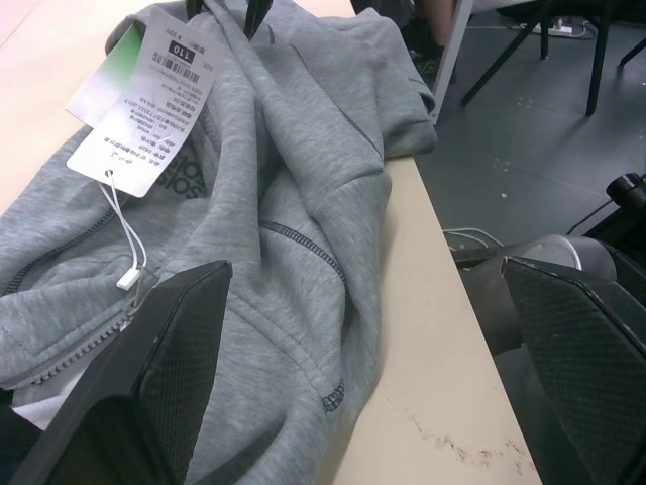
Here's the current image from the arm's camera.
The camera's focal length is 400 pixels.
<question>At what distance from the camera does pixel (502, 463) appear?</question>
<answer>16.5 centimeters.</answer>
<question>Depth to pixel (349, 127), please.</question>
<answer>22.0 centimeters.</answer>
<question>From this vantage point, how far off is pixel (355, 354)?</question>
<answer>18.2 centimeters.</answer>
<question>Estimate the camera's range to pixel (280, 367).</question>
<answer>15.8 centimeters.</answer>
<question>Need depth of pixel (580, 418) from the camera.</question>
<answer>7.2 centimeters.</answer>
